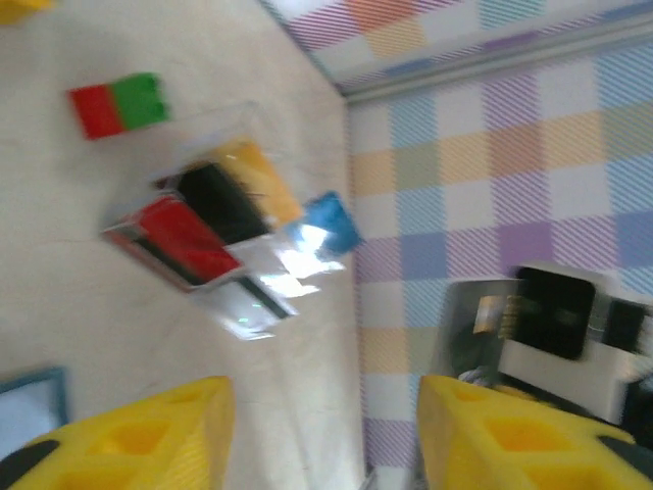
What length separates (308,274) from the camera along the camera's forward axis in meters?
0.41

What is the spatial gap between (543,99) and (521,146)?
88 mm

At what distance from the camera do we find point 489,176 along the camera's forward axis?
0.72 meters

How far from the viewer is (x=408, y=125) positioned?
2.589ft

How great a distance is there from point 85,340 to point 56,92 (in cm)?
15.8

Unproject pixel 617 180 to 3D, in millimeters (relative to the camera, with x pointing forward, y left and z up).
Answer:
(642, -481, 107)

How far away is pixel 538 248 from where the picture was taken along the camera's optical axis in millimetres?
682

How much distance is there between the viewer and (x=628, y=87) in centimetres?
64.4

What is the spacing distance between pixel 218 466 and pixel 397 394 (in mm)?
738

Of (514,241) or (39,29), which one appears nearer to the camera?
(39,29)

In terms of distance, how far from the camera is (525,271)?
0.20 meters

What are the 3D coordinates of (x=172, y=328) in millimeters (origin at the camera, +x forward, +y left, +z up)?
(322, 119, -66)

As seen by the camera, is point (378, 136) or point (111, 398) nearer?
point (111, 398)

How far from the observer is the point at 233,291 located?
346 millimetres

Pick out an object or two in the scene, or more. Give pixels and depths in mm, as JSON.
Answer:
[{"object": "small red-and-green block", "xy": [117, 105], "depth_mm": 263}]

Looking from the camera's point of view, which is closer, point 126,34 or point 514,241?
point 126,34

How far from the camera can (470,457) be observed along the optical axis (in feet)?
0.20

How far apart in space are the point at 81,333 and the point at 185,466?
229 mm
